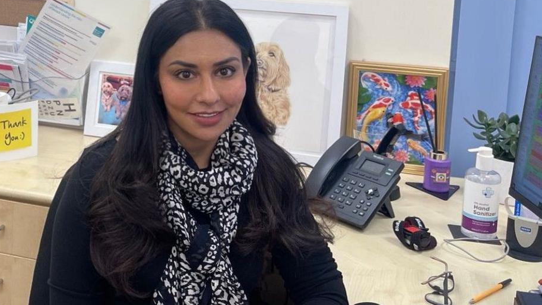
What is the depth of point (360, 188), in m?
1.620
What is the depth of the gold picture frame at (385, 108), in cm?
192.3
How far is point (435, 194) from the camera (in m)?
1.802
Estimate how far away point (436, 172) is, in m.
1.772
